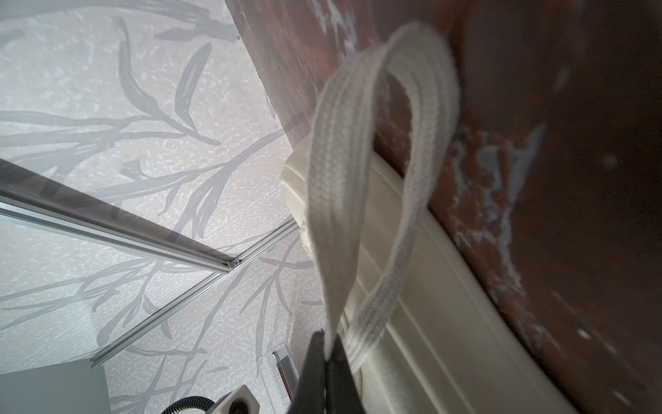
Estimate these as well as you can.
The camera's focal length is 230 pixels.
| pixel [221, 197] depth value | 58.0 cm |
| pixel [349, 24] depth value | 7.9 cm |
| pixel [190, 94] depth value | 36.5 cm |
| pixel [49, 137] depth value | 31.3 cm |
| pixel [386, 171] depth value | 10.4 cm |
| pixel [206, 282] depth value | 84.3 cm |
